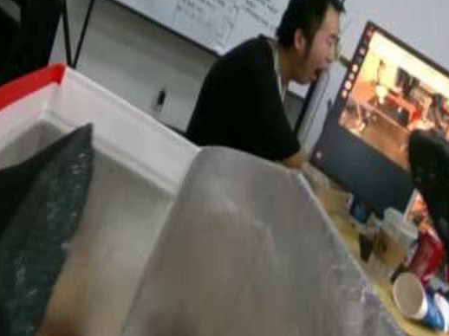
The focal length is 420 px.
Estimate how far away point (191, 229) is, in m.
0.326
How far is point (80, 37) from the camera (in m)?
2.332
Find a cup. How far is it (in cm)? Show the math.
Pixel: (417, 306)
Edge pixels: (404, 315), (430, 295)
Apparent span = sqrt((430 - 404)**2 + (315 - 295)**2) = 33 px
Physical span ~ 8.3 cm
Distance from the camera = focal length * physical span / apparent span = 420 * 8.3 / 33 = 105.6 cm
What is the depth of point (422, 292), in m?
1.087
